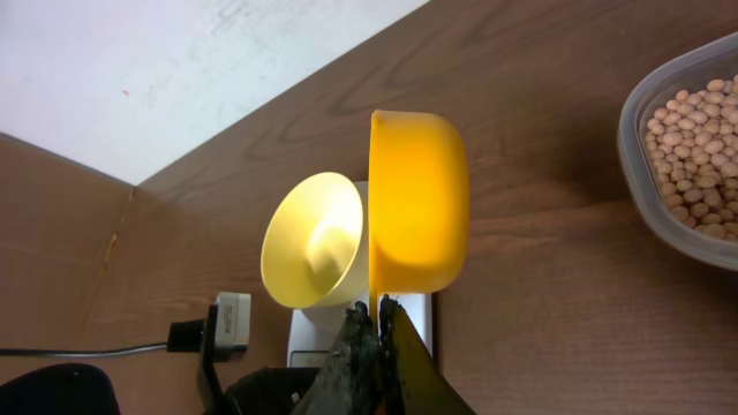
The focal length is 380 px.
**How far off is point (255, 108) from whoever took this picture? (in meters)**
0.678 meters.

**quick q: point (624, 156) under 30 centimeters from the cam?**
Yes.

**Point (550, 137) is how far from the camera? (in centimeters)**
30.4 centimeters.

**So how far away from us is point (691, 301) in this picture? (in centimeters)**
21.2 centimeters.

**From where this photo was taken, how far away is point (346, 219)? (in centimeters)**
34.3 centimeters.

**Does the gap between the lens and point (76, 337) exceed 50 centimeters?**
Yes.

